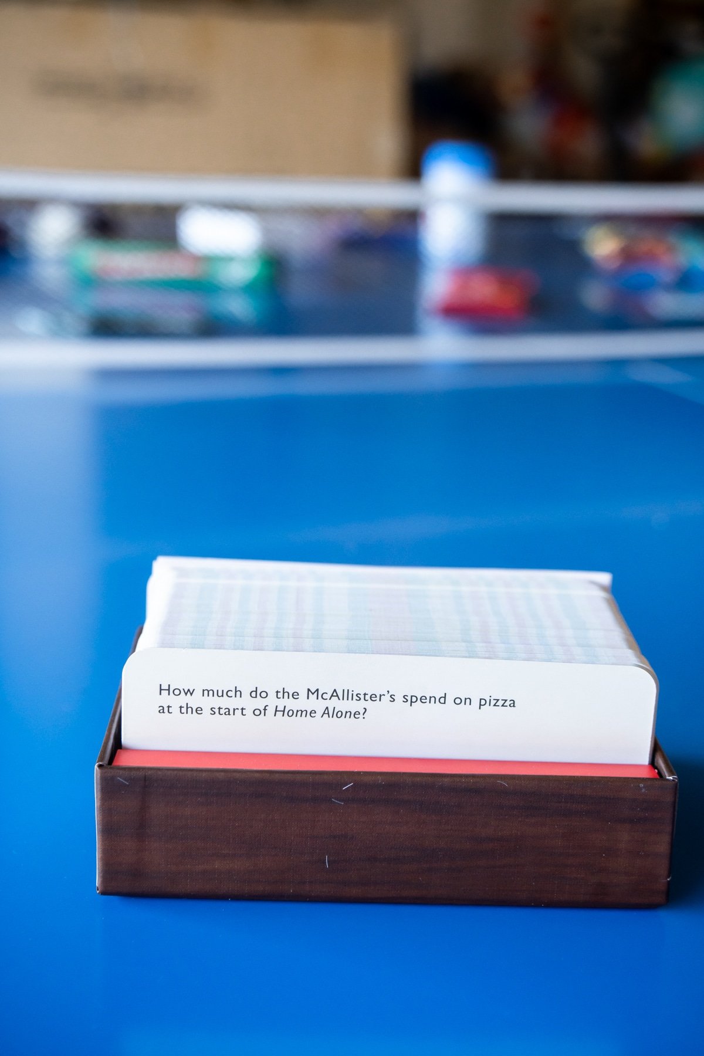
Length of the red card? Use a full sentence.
Measured along its longest side, the red card is about 0.091 m.
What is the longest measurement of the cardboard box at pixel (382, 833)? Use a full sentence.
The real-world length of the cardboard box at pixel (382, 833) comes to approximately 0.096 m.
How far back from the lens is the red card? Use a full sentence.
In camera coordinates, the red card has a depth of 0.301 m.
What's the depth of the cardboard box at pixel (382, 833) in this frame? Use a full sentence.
Along the camera's viewing axis, the cardboard box at pixel (382, 833) is 0.301 m out.
